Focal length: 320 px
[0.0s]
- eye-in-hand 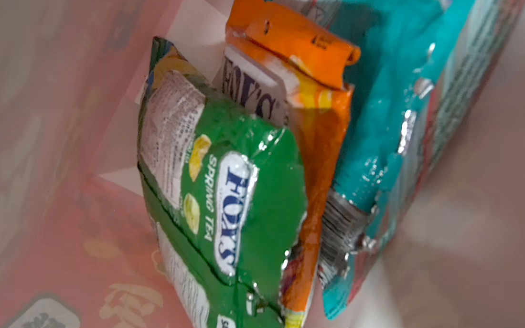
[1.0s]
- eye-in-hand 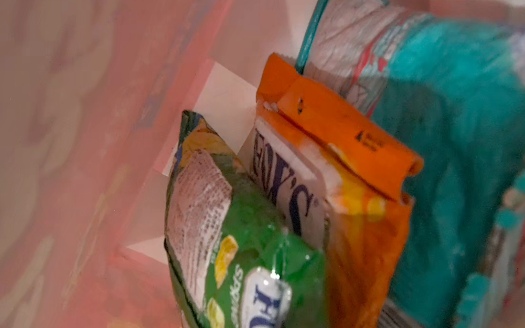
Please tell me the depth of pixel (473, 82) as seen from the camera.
~3.3 in

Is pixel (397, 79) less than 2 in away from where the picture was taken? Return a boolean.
False

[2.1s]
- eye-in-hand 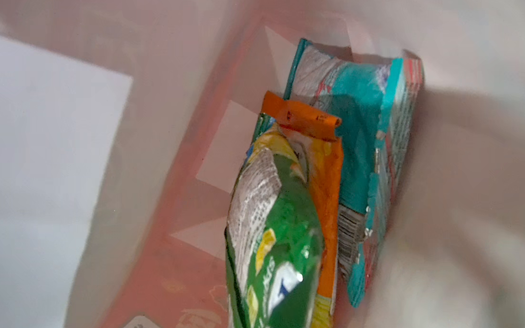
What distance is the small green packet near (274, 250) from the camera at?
~4.0 in

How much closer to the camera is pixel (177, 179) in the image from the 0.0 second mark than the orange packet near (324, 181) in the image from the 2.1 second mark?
1.5 in

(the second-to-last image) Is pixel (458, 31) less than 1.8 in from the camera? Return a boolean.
False

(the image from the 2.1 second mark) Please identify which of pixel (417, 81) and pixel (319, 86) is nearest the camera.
Pixel (417, 81)

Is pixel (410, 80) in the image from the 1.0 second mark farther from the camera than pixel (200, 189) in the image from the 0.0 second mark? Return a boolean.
False

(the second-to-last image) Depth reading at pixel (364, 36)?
~4.5 in

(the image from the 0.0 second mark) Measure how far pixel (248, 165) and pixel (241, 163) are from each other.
~0.1 in

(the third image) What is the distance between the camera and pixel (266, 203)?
~4.6 in

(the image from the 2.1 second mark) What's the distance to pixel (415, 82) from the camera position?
~6.7 in

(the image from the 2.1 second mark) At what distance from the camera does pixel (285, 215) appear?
~4.2 in

